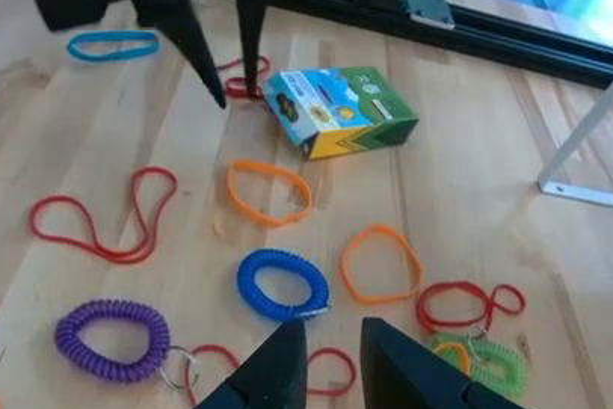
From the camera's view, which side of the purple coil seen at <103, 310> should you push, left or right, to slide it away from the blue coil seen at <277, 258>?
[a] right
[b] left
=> a
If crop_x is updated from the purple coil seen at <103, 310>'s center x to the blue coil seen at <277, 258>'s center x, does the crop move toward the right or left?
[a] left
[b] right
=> b
